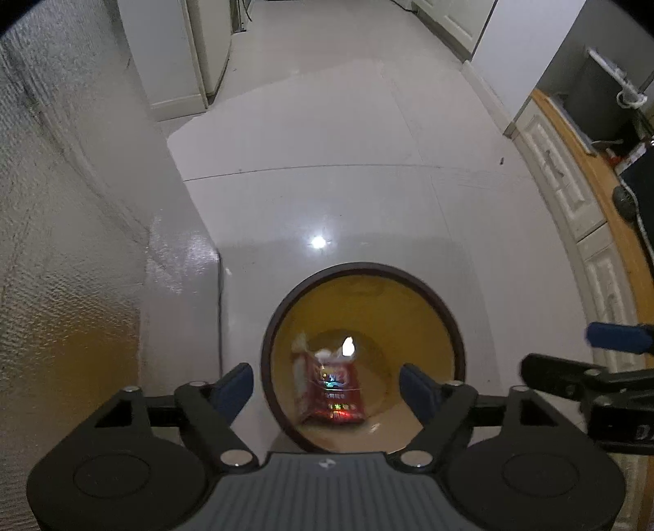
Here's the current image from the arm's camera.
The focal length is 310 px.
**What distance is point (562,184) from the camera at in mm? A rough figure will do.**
690

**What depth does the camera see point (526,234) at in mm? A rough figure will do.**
749

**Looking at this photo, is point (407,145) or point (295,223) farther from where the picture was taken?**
point (407,145)

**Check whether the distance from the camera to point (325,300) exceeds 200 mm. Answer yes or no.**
yes

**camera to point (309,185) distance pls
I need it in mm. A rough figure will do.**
725

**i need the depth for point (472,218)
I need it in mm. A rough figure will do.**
741

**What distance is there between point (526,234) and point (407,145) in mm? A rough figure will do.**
441

